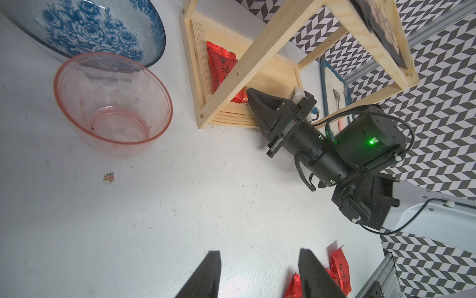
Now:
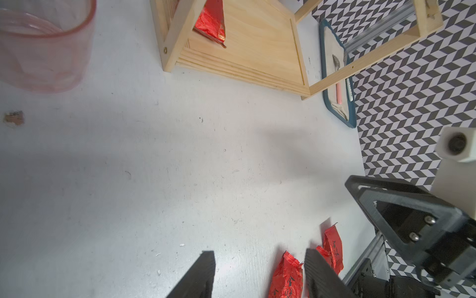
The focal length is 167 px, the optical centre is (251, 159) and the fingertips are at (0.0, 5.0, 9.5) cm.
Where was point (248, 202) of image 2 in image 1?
[262, 229]
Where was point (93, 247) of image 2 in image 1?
[151, 269]
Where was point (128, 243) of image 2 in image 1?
[173, 266]
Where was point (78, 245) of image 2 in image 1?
[143, 267]
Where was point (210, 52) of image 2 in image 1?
[234, 110]
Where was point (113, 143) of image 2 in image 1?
[165, 188]
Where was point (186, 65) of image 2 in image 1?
[215, 124]
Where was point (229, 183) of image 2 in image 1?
[246, 213]
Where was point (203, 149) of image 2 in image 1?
[226, 187]
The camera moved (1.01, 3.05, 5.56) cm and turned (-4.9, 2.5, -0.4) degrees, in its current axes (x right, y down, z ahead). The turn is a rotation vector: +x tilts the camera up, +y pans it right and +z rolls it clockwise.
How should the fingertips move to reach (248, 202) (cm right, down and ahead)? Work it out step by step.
Same point in image 1: (262, 229)
Lens distortion: small, but non-square pixels can throw off triangulation
Estimated depth ≈ 25.5 cm
Right of the camera ≈ -0.5 cm
Down from the camera ≈ 6.1 cm
Offset = (right, down, depth) - fingertips = (-0.5, 6.1, 25.5) - (0.0, 5.0, 9.5) = (-0.5, 1.1, 16.0) cm
Between the fingers? no
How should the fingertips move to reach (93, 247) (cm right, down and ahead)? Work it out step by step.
Same point in image 1: (151, 269)
Lens distortion: small
Without the rotation = (151, 269) rotated by (4.9, -2.5, 0.4) degrees = (146, 251)
Parallax in x = 146 - 93 = 53 px
Pixels from centre = 146 - 251 = -105 px
Depth = (focal length * move right - pixels from centre * move ahead) / parallax = (167 * 1.01 - (-105) * 5.56) / 53 = (168.67 - (-583.8)) / 53 = 752.47 / 53 = 14.2 cm
Right of the camera ≈ -13.6 cm
Down from the camera ≈ 7.0 cm
Offset = (right, down, depth) - fingertips = (-13.6, 7.0, 14.2) - (0.0, 5.0, 9.5) = (-13.6, 2.0, 4.7) cm
Between the fingers? no
